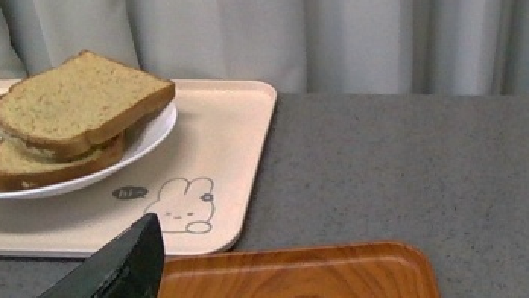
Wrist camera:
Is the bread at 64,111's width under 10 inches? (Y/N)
Y
